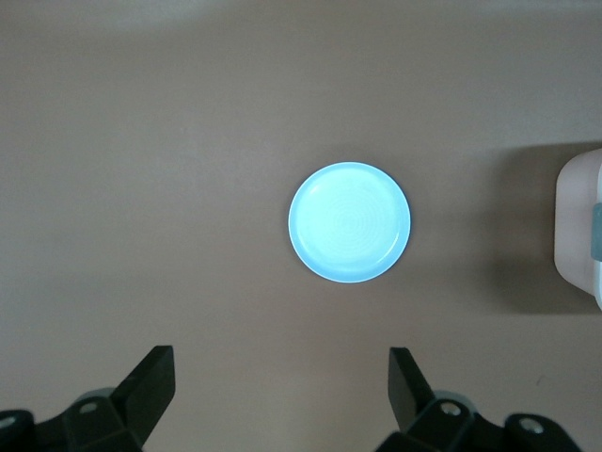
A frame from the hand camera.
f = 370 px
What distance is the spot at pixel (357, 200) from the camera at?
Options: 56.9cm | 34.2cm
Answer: 56.9cm
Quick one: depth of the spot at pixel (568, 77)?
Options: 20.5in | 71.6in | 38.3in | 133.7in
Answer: 20.5in
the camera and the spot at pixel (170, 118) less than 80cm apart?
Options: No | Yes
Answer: Yes
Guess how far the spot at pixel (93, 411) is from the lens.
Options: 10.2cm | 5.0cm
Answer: 10.2cm
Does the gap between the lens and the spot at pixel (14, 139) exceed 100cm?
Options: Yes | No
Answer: No
